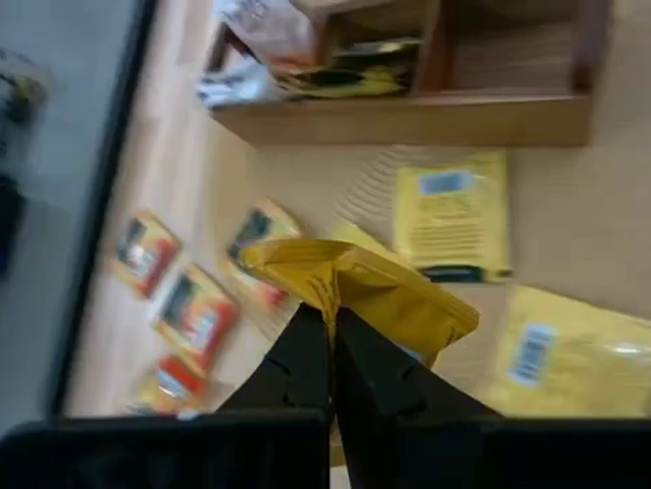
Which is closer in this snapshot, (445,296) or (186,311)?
(445,296)

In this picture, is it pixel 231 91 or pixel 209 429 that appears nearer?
pixel 209 429

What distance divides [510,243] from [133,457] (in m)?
0.244

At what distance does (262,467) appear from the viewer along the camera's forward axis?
0.119ft

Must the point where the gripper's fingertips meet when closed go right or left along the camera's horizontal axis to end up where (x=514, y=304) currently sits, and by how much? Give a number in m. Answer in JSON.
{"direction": "right", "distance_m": 0.096}

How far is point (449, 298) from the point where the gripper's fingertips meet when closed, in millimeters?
32

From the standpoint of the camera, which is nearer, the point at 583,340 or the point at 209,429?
the point at 209,429

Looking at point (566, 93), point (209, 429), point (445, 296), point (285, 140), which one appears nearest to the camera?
point (209, 429)

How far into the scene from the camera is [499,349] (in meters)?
0.230

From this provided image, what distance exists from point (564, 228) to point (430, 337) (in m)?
0.160

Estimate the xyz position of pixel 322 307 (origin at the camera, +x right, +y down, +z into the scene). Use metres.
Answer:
(-0.001, 0.014, 0.098)

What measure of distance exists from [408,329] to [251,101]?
0.714 feet

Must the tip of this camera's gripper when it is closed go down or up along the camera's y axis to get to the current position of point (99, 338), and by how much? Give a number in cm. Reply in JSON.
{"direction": "down", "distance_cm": 6.8}

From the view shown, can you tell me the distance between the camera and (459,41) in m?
0.282

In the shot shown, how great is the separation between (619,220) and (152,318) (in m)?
0.334

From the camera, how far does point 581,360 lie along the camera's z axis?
21.3 centimetres

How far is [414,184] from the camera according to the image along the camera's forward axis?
277mm

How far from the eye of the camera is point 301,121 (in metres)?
0.299

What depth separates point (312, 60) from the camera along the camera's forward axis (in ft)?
0.882

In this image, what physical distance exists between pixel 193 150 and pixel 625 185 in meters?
0.326

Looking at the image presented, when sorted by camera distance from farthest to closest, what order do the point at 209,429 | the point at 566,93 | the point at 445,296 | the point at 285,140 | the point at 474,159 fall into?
the point at 285,140 > the point at 474,159 > the point at 566,93 > the point at 445,296 > the point at 209,429

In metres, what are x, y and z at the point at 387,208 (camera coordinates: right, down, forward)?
(0.039, -0.023, 0.288)

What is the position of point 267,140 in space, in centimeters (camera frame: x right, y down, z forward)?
(-4.6, -8.2, 34.7)

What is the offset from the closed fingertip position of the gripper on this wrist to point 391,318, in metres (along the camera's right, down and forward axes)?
(0.015, -0.001, 0.003)

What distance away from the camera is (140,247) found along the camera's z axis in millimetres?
395

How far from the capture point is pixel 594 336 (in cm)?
21.3

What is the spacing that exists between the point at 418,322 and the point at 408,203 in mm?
171
